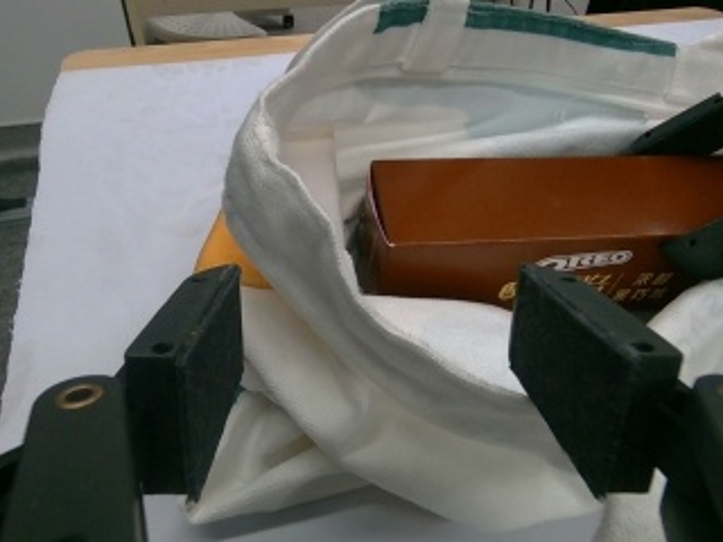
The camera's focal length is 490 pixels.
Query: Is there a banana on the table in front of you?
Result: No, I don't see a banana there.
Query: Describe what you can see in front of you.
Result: A brown box is partly inside an open white cloth bag on a table with a white covering, with black gripper fingers in the foreground and another black gripper at the right edge.
Query: In terms of distance from the camera, by what margin does pixel 575,71 exceed pixel 401,35?
Result: 53mm
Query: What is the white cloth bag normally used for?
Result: It is normally used for carrying things.
